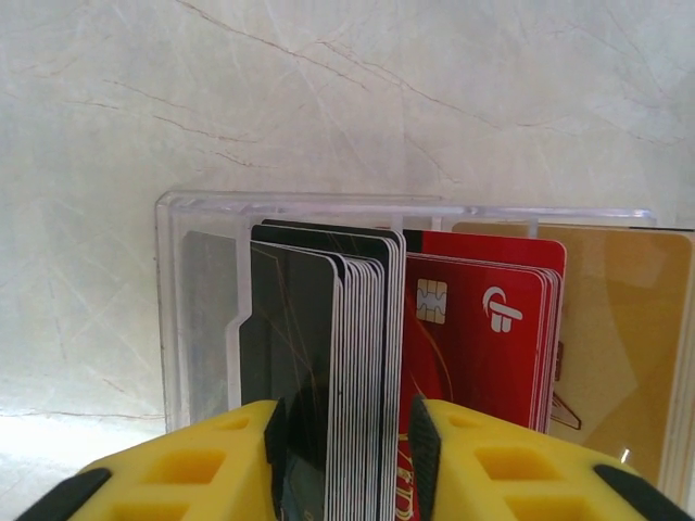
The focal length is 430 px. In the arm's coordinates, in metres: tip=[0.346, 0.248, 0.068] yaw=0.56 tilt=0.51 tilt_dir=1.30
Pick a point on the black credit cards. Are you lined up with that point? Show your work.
Black credit cards: at (326, 358)
Where the gripper would land: (349, 422)
Gap right in the image ≈ -0.006 m
Gap up in the image ≈ 0.017 m
Image right, in the arm's axes = (cos(yaw), sin(yaw)) = (cos(0.56), sin(0.56)) = (0.847, 0.531)
Image up, in the arm's axes = (-sin(yaw), cos(yaw)) = (-0.531, 0.847)
Move = gap right · image right + gap up · image up = -0.006 · (0.847, 0.531) + 0.017 · (-0.531, 0.847) = (-0.014, 0.011) m
Target = tip + move = (0.346, 0.248) + (-0.014, 0.011) = (0.332, 0.259) m
Distance to move = √((-0.014)² + 0.011²) = 0.018 m
Lined up (within 0.02 m)? 0.018 < 0.02, so yes
